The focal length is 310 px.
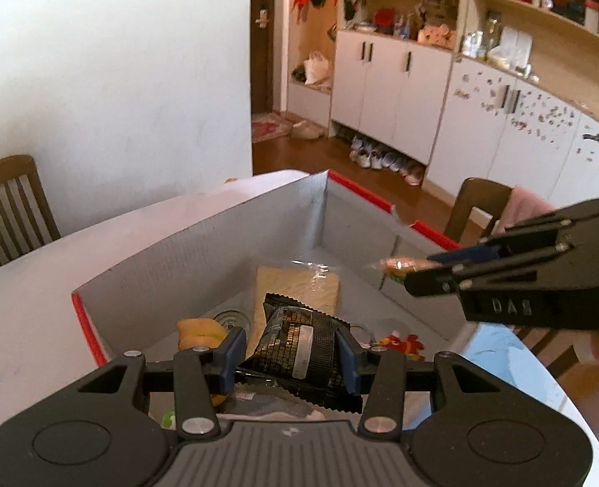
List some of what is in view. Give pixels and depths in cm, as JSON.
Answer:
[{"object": "box", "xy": [193, 249], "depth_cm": 25.7}, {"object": "black snack packet", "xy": [298, 348], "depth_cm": 12.9}]

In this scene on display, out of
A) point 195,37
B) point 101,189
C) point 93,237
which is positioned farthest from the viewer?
point 101,189

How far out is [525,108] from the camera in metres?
1.199

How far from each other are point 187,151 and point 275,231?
952 mm

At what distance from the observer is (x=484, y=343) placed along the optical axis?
0.290 metres

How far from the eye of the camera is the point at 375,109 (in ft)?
6.690

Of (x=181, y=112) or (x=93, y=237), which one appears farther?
(x=181, y=112)

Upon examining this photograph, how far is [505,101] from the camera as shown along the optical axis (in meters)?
1.279

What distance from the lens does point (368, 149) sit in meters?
2.238

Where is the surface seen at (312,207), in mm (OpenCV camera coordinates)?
(15, -40, 344)

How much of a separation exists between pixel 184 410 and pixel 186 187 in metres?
1.241

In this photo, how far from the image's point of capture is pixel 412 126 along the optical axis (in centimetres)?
185.1

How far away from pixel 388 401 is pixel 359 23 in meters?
2.623

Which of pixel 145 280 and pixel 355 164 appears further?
pixel 355 164

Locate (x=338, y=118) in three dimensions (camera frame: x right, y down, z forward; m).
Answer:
(0.321, -1.012, 2.376)

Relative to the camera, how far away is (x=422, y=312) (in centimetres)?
29.3

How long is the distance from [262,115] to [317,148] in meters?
0.841

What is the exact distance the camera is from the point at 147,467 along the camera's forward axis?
40 mm
